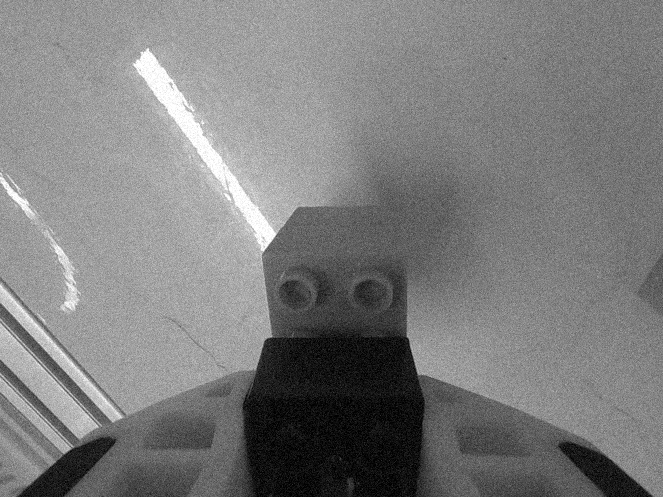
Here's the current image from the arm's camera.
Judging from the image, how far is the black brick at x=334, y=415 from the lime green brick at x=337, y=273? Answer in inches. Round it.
1

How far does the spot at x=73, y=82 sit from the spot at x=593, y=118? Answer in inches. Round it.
8

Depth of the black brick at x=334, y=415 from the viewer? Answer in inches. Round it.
3

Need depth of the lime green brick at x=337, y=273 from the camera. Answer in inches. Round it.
3

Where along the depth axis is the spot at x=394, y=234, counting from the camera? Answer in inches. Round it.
4

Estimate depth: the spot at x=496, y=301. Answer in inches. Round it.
7

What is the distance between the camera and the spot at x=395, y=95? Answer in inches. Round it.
6

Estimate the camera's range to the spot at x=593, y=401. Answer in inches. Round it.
7

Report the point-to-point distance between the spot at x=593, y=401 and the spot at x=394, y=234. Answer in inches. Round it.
6

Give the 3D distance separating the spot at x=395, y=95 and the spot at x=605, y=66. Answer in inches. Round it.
3

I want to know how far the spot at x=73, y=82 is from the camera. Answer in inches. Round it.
6

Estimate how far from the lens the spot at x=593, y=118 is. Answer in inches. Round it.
5

